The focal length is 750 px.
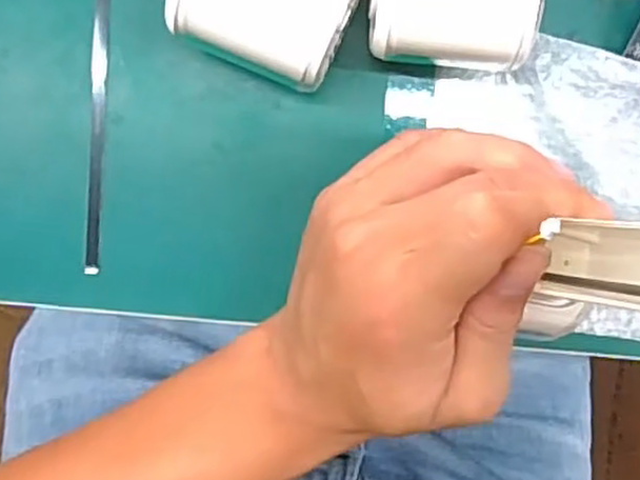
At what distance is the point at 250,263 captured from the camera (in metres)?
0.32

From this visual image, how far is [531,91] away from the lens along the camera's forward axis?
30.1 centimetres

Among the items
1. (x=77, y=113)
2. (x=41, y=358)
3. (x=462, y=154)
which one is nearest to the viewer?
(x=462, y=154)

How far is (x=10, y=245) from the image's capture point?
0.32 meters

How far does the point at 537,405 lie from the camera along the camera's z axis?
480 mm

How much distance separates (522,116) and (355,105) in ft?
0.23

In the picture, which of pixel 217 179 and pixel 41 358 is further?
pixel 41 358

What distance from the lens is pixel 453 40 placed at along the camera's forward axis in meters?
0.26

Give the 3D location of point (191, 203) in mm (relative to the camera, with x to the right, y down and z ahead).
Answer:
(-51, -16, 316)

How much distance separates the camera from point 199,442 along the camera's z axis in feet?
0.92

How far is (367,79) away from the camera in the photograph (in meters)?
0.31

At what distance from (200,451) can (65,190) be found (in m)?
0.12

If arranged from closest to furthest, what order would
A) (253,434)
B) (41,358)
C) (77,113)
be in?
(253,434)
(77,113)
(41,358)

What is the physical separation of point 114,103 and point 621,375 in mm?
726

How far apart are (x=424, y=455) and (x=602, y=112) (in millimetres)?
249

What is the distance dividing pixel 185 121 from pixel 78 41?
0.05 m

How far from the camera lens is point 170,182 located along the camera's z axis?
1.033 feet

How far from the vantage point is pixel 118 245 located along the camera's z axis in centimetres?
31.7

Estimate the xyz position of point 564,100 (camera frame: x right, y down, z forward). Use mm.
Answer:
(101, -57, 293)

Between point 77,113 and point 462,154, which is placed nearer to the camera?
point 462,154

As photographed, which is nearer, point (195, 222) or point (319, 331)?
point (319, 331)

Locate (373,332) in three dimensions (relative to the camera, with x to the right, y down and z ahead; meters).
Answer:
(0.016, 0.026, 0.224)

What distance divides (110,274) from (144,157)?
0.158ft
